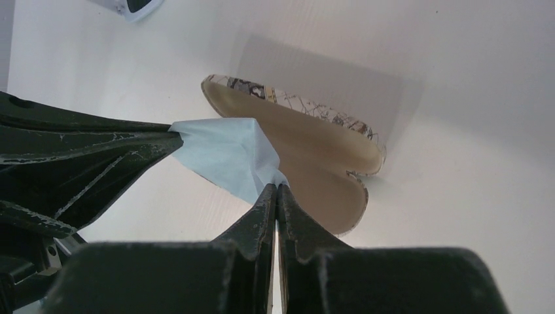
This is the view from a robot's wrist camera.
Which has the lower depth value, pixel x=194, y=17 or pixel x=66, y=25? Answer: Pixel x=194, y=17 is closer.
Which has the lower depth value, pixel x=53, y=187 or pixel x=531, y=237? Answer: Pixel x=53, y=187 is closer.
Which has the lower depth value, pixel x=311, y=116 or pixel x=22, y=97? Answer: Pixel x=311, y=116 is closer.
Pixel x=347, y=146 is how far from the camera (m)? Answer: Approximately 0.205 metres.
